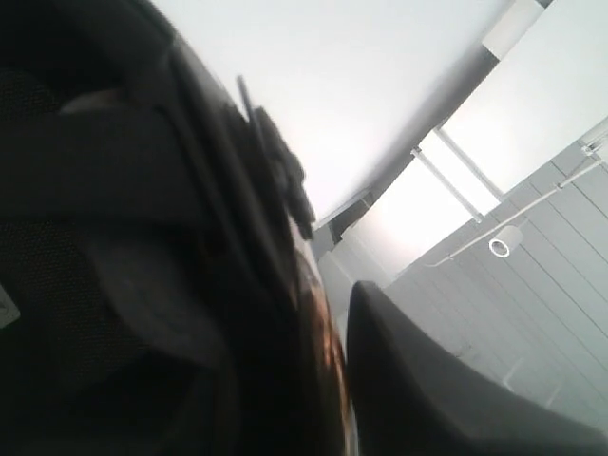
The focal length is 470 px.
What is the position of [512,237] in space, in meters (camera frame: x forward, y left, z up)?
(2.241, -1.002, -0.150)

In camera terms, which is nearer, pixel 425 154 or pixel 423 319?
pixel 425 154

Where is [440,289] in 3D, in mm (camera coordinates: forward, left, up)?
(3451, -1018, -609)

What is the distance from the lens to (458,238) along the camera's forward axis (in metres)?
3.200

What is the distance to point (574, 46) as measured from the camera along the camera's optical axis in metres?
2.057

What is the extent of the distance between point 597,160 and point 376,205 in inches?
46.81

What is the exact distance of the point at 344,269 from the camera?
3391 mm

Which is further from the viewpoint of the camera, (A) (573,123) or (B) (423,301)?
(B) (423,301)

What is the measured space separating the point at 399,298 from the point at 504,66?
2017 millimetres

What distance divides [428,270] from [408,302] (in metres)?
0.375

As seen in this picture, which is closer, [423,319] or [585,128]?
[585,128]

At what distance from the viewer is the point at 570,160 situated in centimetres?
265.2

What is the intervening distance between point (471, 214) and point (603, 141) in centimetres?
71.2

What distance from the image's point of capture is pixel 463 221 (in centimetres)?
264.6

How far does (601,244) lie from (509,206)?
1.748ft

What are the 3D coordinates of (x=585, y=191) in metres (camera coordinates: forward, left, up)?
(2.670, -1.604, 0.086)

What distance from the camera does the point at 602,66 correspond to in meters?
2.028

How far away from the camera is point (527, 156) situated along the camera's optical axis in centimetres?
234.4

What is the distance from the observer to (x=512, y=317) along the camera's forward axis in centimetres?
325.5

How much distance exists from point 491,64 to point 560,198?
930 mm

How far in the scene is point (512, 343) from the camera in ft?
10.953
